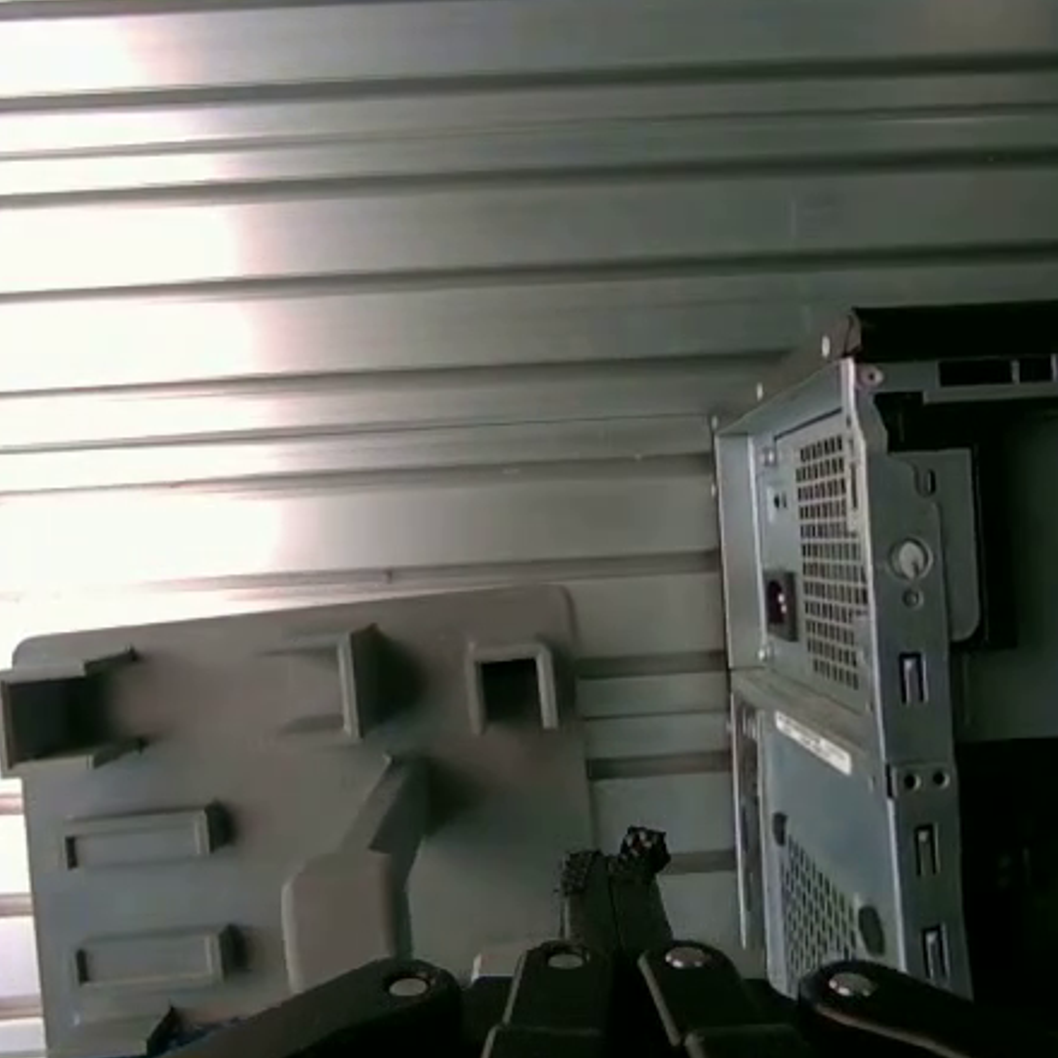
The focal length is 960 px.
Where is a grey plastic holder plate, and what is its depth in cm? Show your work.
Pixel: (232, 777)
Opposite edges: (29, 853), (585, 782)
Size in pixels = √((585 − 29)² + (853 − 782)²) = 561 px
Actual size ≈ 21.7 cm
Depth = focal length × actual size ÷ size in pixels = 960 × 21.7 ÷ 561 = 37.1 cm
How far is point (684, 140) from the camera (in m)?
0.388
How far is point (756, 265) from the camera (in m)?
0.387
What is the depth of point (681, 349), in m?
0.385
